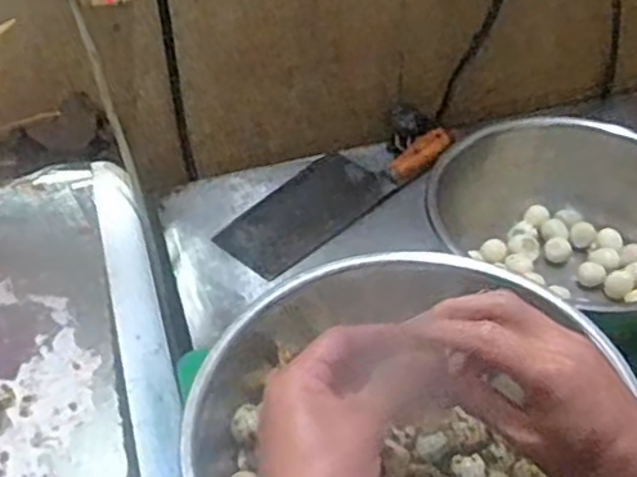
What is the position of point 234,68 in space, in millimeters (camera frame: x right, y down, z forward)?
(-91, -187, 866)

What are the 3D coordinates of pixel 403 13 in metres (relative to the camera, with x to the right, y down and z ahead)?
(0.096, -0.253, 0.869)

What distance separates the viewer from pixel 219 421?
0.560 m

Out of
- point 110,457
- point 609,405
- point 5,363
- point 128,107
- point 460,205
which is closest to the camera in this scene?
point 609,405

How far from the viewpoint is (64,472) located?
1.777 ft

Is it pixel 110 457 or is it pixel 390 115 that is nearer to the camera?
pixel 110 457

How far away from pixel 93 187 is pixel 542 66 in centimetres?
57.7

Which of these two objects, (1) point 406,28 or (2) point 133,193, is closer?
(2) point 133,193

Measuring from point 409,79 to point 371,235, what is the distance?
0.708 feet

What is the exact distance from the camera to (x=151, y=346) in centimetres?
63.1

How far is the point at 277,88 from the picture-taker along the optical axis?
0.894 meters

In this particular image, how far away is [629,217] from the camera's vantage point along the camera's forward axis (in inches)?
29.47

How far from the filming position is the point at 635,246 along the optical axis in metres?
0.731

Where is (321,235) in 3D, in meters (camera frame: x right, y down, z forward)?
(0.004, -0.003, 0.830)

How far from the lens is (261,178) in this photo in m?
0.933

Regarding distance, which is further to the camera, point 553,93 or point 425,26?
point 553,93

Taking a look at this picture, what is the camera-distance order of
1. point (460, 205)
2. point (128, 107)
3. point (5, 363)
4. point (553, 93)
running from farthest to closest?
1. point (553, 93)
2. point (128, 107)
3. point (460, 205)
4. point (5, 363)

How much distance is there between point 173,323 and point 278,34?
0.342 meters

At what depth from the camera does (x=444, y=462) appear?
564mm

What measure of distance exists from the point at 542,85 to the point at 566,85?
31 mm

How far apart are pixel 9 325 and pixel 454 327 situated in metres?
0.395

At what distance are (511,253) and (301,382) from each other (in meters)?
0.379

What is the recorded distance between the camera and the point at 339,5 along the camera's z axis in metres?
0.849
